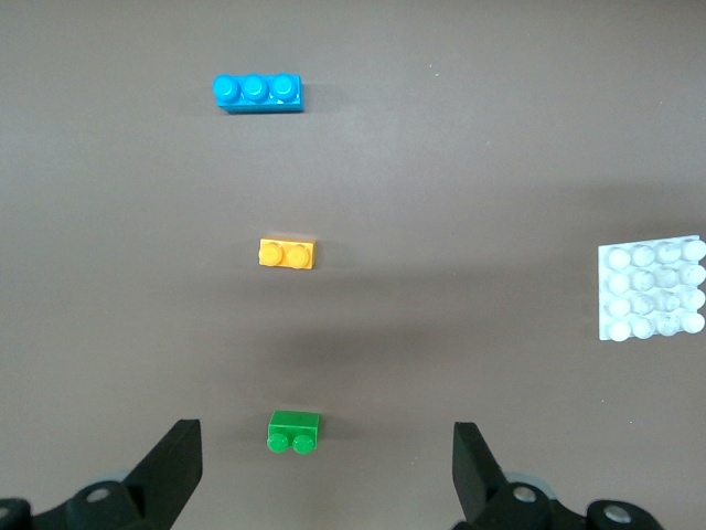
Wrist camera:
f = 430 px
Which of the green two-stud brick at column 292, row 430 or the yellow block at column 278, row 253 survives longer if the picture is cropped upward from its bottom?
the yellow block
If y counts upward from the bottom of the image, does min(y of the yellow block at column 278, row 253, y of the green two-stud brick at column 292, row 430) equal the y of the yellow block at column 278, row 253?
no
